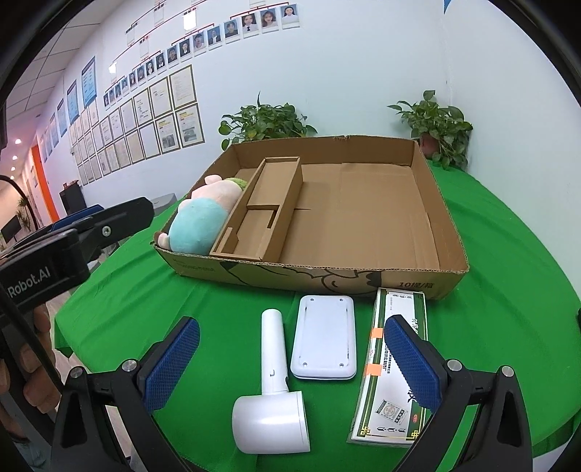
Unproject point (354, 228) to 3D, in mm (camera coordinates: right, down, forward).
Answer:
(99, -35, 334)

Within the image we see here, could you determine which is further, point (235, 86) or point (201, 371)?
point (235, 86)

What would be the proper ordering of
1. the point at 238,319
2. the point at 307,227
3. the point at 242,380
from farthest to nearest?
1. the point at 307,227
2. the point at 238,319
3. the point at 242,380

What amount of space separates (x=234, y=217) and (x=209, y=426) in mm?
286

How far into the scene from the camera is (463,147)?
681 millimetres

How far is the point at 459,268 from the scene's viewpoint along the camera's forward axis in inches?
7.85

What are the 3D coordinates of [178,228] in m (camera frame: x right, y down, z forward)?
(-0.157, -0.032, 0.285)

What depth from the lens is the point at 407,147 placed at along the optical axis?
1.274 feet

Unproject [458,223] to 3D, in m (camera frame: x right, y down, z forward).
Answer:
(0.381, -0.064, 0.397)

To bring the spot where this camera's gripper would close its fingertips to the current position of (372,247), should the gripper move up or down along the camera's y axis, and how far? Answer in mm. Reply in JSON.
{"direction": "up", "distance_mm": 43}

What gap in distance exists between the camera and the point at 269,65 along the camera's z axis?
97.4 cm

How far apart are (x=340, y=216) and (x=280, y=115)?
92.9 centimetres

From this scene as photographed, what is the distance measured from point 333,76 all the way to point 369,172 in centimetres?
95.0

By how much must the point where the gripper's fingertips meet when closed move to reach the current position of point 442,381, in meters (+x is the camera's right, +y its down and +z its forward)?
(0.051, 0.008, -0.076)

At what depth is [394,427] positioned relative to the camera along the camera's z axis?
0.381 ft

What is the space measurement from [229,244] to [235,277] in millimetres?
55

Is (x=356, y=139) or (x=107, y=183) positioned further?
(x=107, y=183)

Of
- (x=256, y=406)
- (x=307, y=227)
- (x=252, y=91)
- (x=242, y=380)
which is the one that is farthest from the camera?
(x=252, y=91)

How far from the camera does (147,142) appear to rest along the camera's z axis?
58.99 inches

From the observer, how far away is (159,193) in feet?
5.797

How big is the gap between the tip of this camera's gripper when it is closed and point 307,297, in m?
0.123

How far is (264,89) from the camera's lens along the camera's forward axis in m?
1.077

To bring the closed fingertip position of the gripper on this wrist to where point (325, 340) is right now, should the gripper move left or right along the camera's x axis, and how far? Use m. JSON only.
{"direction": "right", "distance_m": 0.033}

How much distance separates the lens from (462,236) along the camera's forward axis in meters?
0.354

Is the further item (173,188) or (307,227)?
(173,188)

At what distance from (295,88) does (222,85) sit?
1.639ft

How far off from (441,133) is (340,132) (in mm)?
581
